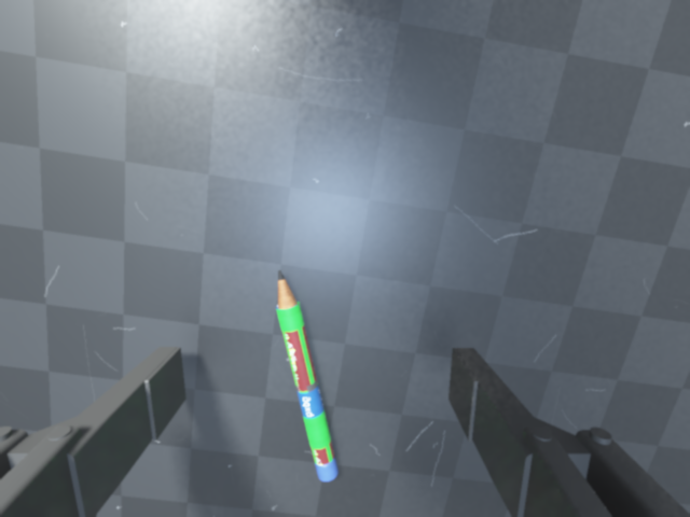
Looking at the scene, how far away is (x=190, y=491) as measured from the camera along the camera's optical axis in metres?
0.170

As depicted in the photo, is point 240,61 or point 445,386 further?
point 445,386

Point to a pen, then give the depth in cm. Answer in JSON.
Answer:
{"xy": [305, 380], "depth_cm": 14.7}

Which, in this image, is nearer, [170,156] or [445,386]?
[170,156]

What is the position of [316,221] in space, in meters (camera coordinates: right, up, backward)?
(-0.011, 0.015, -0.141)

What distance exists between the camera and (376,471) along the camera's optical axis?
169 millimetres

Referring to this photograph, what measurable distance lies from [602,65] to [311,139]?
0.365 feet

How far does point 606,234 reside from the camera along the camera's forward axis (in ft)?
0.474

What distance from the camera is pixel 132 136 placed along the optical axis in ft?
0.432

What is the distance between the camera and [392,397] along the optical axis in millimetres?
160

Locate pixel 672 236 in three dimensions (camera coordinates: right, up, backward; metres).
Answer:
(0.136, 0.009, -0.145)

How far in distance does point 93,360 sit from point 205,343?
5.0 centimetres

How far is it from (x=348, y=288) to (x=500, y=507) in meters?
0.139

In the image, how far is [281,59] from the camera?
0.416 feet

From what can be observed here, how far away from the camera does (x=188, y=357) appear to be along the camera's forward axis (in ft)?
0.503

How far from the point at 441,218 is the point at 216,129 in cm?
9.4

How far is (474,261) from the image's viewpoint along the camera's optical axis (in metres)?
0.146
